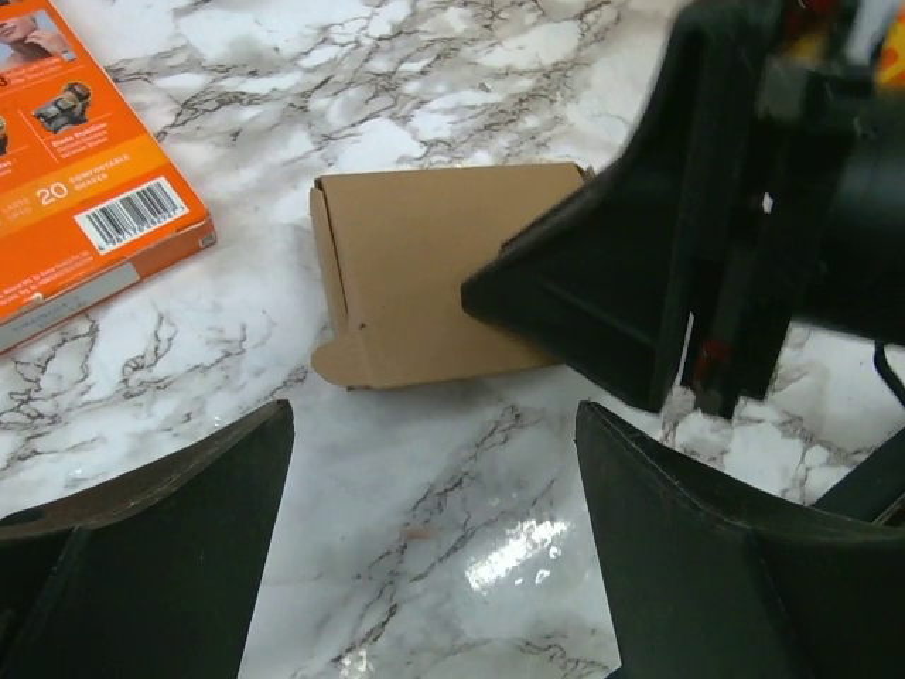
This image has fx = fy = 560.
To keep the part of the orange printed razor box near 99,211 in the shot while discarding one half, left or right, which half goes? Format: JSON
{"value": "right"}
The orange printed razor box near 99,211 should sit in the middle of the final image. Adding canvas is not allowed, only trimming: which side, right or left? Format: JSON
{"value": "right"}
